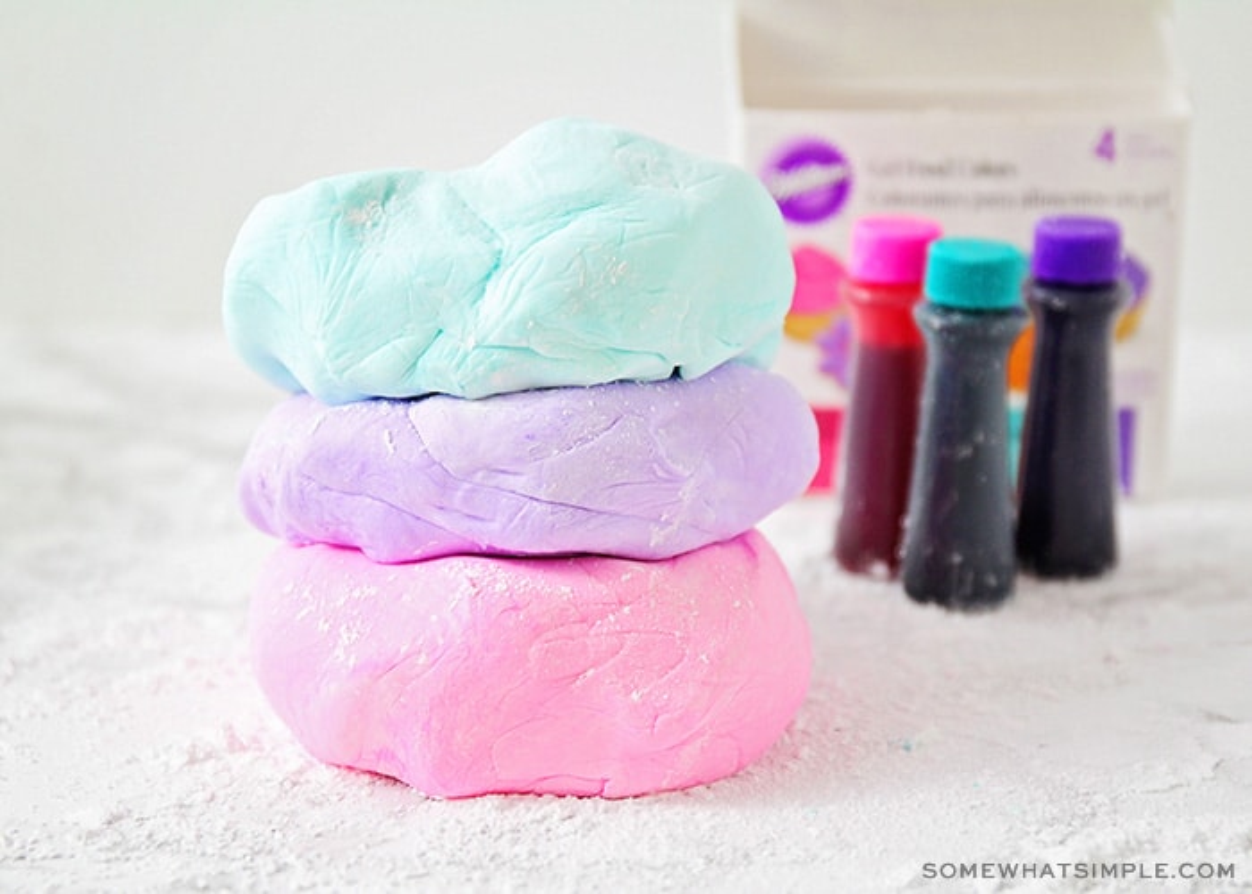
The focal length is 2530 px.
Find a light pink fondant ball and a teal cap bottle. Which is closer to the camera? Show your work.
Light pink fondant ball: pixel (532, 666), depth ≈ 35.9 cm
Teal cap bottle: pixel (963, 428), depth ≈ 42.9 cm
Depths: 35.9 < 42.9
Closer: light pink fondant ball
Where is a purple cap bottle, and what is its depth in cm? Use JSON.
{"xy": [1070, 399], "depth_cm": 45.0}
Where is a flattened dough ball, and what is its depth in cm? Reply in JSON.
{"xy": [535, 471], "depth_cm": 36.0}
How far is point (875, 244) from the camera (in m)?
0.452
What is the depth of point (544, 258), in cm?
36.1
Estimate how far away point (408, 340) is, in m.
0.364
